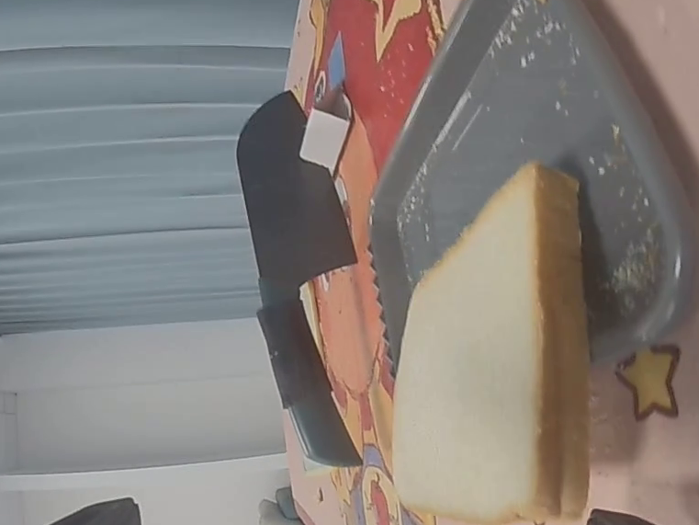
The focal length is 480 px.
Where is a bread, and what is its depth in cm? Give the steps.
Position in the image: (491, 366)
Edge pixels: (490, 200), (490, 522)
Size in pixels = 522 - 200 = 322 px
True size ≈ 7.7 cm
Distance from the camera = focal length × true size / size in pixels = 480 × 7.7 / 322 = 11.5 cm
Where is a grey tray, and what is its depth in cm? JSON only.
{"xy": [523, 86], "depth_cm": 11.8}
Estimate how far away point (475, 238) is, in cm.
12.5
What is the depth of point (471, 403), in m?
0.11
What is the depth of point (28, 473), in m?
3.14
